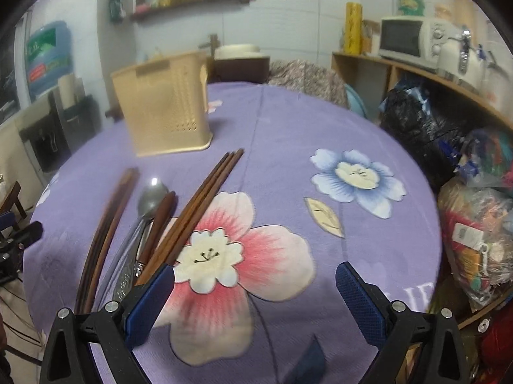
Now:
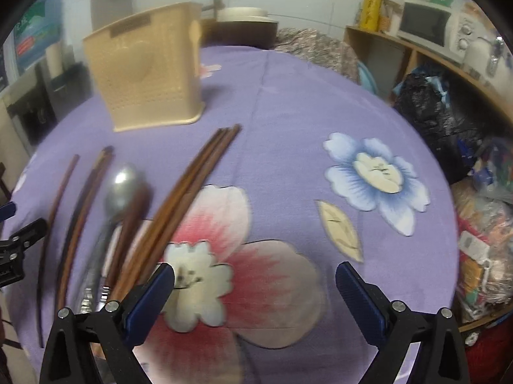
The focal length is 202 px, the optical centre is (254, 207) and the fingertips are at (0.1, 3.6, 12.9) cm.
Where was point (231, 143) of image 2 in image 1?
[237, 162]
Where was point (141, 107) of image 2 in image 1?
[161, 137]
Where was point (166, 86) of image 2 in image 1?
[183, 119]
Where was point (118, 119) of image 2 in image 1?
[140, 146]
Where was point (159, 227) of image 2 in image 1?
[184, 221]
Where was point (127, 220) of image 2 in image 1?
[158, 218]
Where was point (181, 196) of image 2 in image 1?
[201, 200]
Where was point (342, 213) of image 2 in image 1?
[325, 205]
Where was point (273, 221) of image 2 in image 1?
[272, 213]
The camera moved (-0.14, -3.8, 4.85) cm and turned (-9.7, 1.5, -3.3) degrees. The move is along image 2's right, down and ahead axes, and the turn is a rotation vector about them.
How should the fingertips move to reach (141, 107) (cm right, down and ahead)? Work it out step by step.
Match in image 1: (161, 137)
Lens distortion: too large to triangulate
Depth ≈ 20.0 cm
Right of the camera ≈ -14.2 cm
Down from the camera ≈ -12.5 cm
From the fingertips = (right, down, depth) − fingertips = (-14.2, -12.5, 20.0) − (0.1, 3.6, 12.9) = (-14.3, -16.1, 7.1) cm
Between the fingers? no
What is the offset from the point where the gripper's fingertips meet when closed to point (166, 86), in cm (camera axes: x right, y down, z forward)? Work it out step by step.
Match in image 1: (183, 119)
Lens distortion: too large to triangulate
Depth ≈ 18.2 cm
Right of the camera ≈ -10.0 cm
Down from the camera ≈ -13.8 cm
From the fingertips = (right, down, depth) − fingertips = (-10.0, -13.8, 18.2) − (0.1, 3.6, 12.9) = (-10.1, -17.4, 5.3) cm
Between the fingers? no
